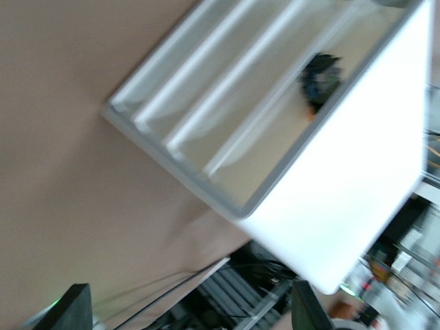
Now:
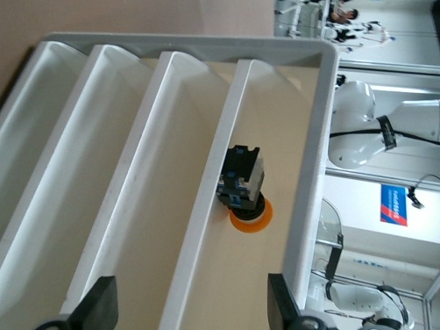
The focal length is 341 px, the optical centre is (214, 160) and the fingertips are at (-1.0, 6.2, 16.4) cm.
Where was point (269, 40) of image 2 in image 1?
out of view
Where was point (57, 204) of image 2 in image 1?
[202, 71]
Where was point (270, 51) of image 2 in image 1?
out of view
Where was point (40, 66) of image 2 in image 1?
out of view
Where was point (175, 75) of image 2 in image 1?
[306, 3]
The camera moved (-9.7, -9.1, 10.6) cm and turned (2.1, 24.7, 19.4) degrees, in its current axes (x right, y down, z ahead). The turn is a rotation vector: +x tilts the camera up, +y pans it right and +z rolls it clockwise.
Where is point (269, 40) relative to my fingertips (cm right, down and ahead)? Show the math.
In image 1: out of view, so can't triangulate
Depth ≈ 26.7 cm
Right of the camera = (x - centre x) × depth / focal length = (269 - 214) × 26.7 / 341 = 4.3 cm
Down from the camera = (y - centre y) × depth / focal length = (40 - 160) × 26.7 / 341 = -9.4 cm
From the fingertips = (right, down, depth) - fingertips = (4.3, -9.4, 26.7) - (-1.0, 6.2, 16.4) = (5.3, -15.6, 10.3) cm
Between the fingers? no
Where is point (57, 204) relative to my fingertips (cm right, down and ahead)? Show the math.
In image 1: (202, 71)
Lens distortion: small
Without the rotation = (202, 71) rotated by (-2.1, -24.7, -19.4) degrees = (14, 110)
Disparity in y = 110 - 204 = -94 px
Pixels from centre = 110 - 160 = -50 px
Depth = (focal length × move down - pixels from centre × move ahead) / disparity = (341 × (-9.1) - (-50) × 10.6) / (-94) = (-3103.1 - (-530)) / (-94) = -2573.1 / (-94) = 27.4 cm
Right of the camera ≈ -12.7 cm
Down from the camera ≈ 3.6 cm
From the fingertips = (right, down, depth) - fingertips = (-12.7, 3.6, 27.4) - (-1.0, 6.2, 16.4) = (-11.7, -2.6, 11.0) cm
Between the fingers? no
